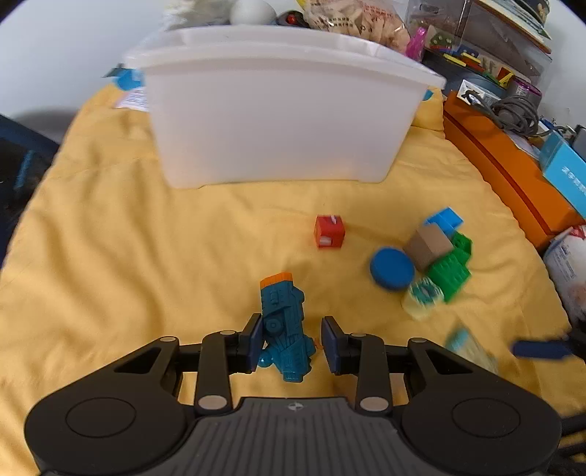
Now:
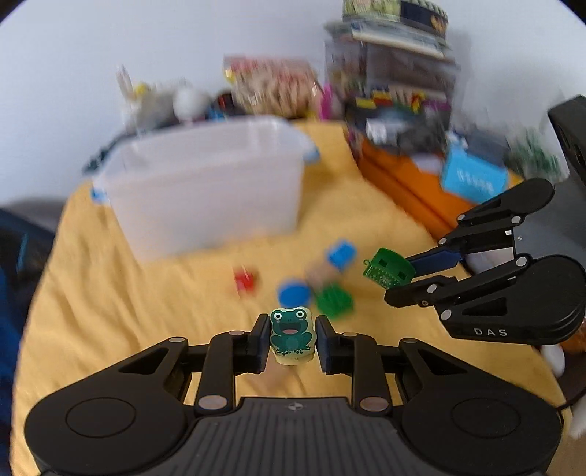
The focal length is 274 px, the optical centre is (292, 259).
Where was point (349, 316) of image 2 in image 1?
[454, 303]
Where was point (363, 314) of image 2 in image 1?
[467, 303]
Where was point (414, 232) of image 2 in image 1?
[503, 214]
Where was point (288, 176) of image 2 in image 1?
[404, 107]
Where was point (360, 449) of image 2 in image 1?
on the gripper
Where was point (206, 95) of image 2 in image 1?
[271, 8]
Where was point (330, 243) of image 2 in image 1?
[424, 203]
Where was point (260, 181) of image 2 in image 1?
[372, 102]
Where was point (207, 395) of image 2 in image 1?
on the gripper
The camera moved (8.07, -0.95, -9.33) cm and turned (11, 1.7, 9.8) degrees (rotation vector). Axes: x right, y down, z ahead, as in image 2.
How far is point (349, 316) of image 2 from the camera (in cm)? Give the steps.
Same point in image 1: (454, 303)
Lens distortion: too large to triangulate
Depth ≈ 29.7 cm
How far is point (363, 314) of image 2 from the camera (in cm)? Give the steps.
Same point in image 1: (467, 303)
Lens distortion: too large to triangulate
Depth ≈ 30.0 cm
